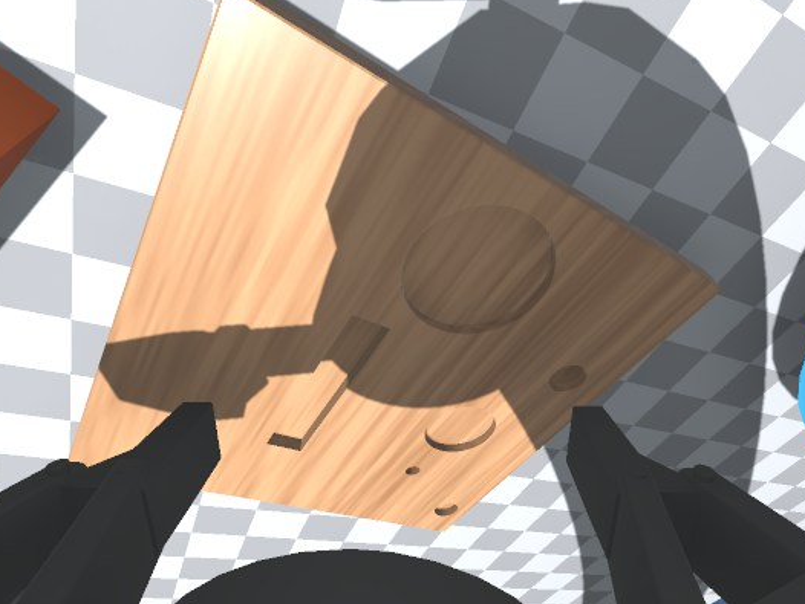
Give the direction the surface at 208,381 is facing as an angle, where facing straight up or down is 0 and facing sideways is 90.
About 0°.
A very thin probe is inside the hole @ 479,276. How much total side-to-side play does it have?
About 4.4 cm.
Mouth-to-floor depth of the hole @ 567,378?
About 0.7 cm.
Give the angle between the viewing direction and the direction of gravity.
About 39°.
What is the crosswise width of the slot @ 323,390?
About 1.2 cm.
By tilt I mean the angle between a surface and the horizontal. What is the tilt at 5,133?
About 90°.
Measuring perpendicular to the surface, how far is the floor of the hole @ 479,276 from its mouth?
About 0.4 cm.
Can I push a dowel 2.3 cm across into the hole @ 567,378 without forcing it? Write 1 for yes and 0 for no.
0
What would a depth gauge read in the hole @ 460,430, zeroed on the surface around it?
About 0.3 cm.
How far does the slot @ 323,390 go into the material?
About 0.5 cm.
